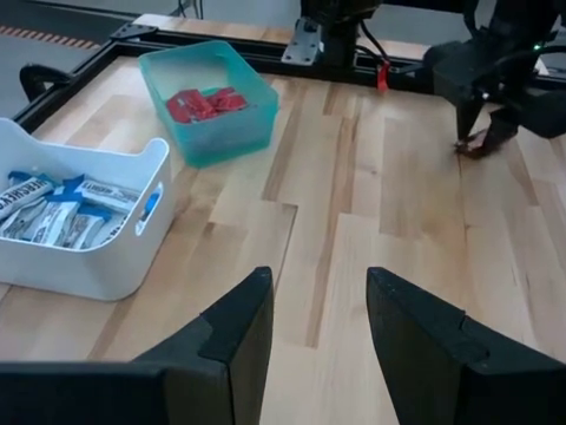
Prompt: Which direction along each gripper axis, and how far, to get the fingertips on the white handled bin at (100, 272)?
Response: Left: 6.0 inches / down: 3.3 inches / forward: 6.4 inches

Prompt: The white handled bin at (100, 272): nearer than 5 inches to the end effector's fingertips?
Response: No

